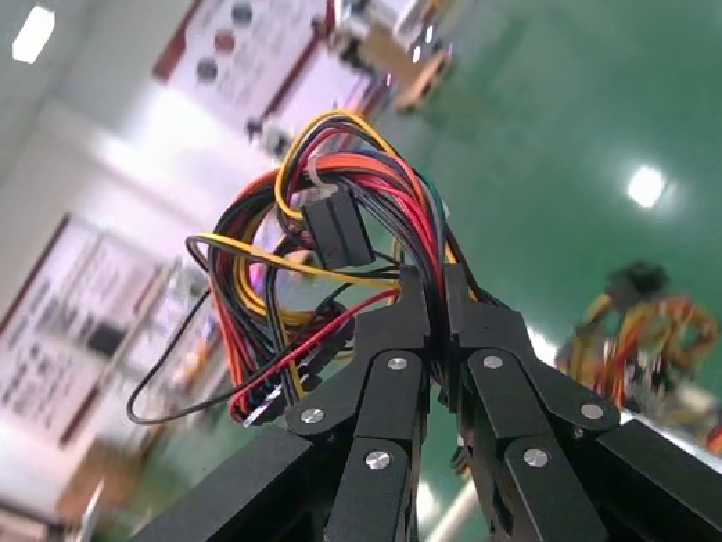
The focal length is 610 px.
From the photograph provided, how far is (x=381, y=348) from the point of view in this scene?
5.16 inches

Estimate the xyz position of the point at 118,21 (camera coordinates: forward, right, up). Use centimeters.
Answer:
(440.9, -172.9, 178.5)

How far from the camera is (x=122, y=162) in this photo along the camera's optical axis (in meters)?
4.585

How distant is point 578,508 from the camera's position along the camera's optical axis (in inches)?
3.20

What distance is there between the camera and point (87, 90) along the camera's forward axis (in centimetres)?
447.5

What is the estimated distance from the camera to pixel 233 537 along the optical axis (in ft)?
0.284

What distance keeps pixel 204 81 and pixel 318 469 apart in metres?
4.634

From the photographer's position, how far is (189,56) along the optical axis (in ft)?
14.219

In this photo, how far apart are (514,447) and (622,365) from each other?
512 mm

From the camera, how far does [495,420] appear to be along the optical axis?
0.102m

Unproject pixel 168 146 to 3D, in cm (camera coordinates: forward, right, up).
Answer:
(462.3, -144.2, 93.8)

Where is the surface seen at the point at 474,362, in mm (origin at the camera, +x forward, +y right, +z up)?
(121, 23, -19)

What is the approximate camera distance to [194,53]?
170.42 inches

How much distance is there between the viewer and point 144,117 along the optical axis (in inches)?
179.47

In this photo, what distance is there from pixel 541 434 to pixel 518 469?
1.0 cm

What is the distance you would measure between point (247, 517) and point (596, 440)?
57 mm
